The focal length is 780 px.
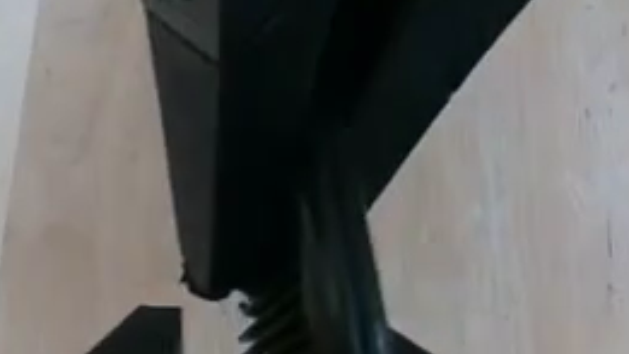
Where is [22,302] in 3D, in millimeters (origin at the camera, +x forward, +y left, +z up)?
(182, 71, -31)

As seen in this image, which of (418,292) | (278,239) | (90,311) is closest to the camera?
(278,239)

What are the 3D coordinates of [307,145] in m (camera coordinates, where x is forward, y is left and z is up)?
(0.092, 0.001, 0.004)

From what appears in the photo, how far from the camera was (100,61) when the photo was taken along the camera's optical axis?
208 mm

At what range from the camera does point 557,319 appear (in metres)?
0.23

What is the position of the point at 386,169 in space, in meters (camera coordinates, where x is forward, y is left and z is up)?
(0.102, -0.009, 0.001)

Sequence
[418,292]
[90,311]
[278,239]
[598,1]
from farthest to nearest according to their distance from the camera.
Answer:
[598,1]
[418,292]
[90,311]
[278,239]

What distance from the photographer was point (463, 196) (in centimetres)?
23.0

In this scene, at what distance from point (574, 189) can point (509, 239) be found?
2.8 cm

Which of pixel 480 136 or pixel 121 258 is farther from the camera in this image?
pixel 480 136

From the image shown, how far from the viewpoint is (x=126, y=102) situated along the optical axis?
8.14 inches

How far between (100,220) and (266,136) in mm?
118

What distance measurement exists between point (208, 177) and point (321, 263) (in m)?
0.02

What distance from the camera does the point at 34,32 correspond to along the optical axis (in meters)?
0.20

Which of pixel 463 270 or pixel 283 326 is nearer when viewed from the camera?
pixel 283 326

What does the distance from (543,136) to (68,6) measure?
0.470 ft

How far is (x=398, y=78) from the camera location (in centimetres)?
9.2

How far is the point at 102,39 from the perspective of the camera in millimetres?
210

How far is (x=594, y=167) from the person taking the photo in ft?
0.81

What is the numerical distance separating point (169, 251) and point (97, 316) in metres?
0.03

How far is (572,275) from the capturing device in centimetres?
23.3

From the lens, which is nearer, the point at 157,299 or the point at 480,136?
the point at 157,299

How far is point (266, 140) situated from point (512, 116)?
0.550 ft
